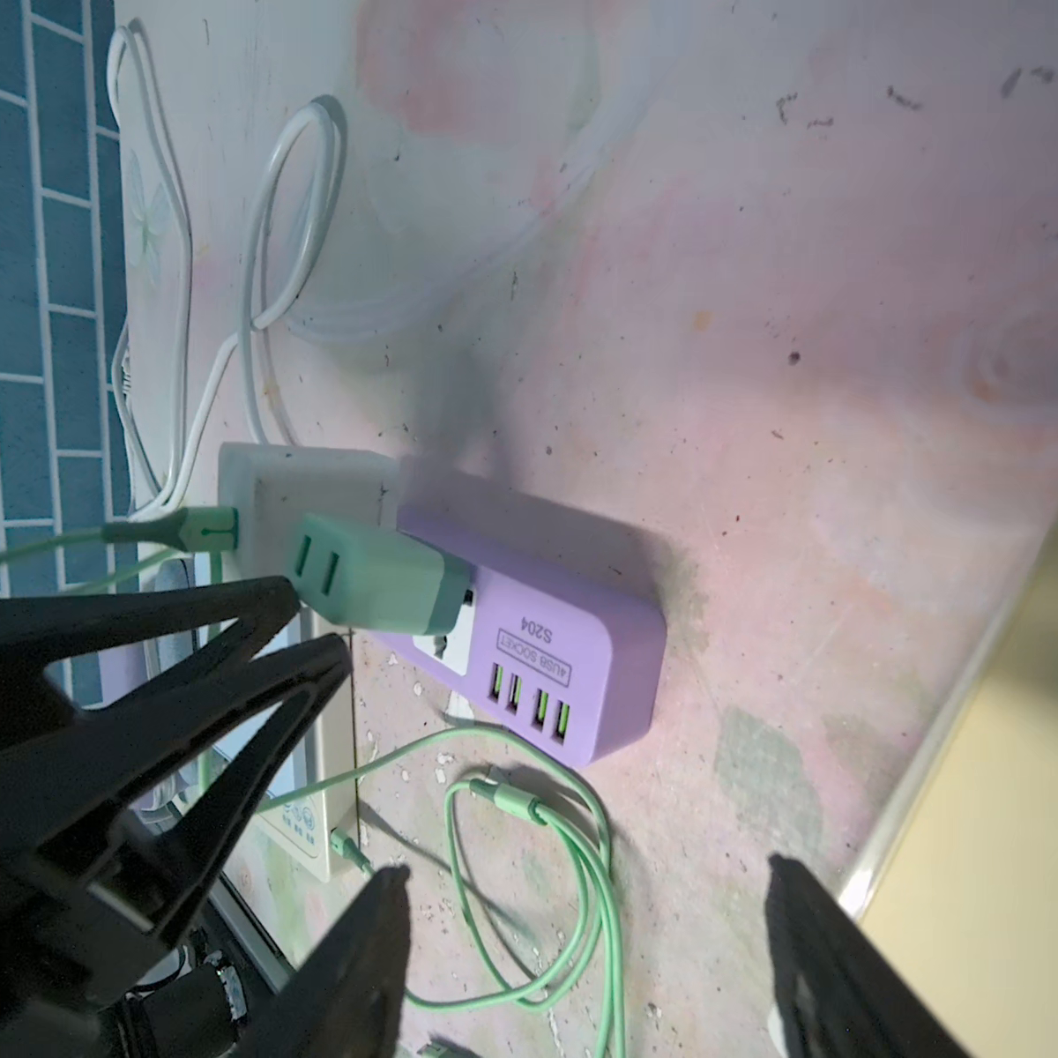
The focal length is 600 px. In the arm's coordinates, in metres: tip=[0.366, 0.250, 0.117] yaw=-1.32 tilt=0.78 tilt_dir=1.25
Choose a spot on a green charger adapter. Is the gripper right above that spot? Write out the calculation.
Green charger adapter: pixel (374, 578)
Spot straight below the gripper: (805, 714)
Offset right in the picture ~ -0.112 m
Offset up in the picture ~ 0.035 m
Picture right, in the arm's axes = (cos(yaw), sin(yaw)) = (cos(-1.32), sin(-1.32)) = (0.248, -0.969)
Picture up, in the arm's axes = (-sin(yaw), cos(yaw)) = (0.969, 0.248)
Move = offset right * picture right + offset up * picture up = -0.112 * (0.248, -0.969) + 0.035 * (0.969, 0.248) = (0.006, 0.117) m
Target = tip + move = (0.366, 0.250) + (0.006, 0.117) = (0.372, 0.367) m
Length of the move = sqrt(0.006**2 + 0.117**2) = 0.117 m
Lined up (within 0.02 m)? 0.117 >= 0.02, so no
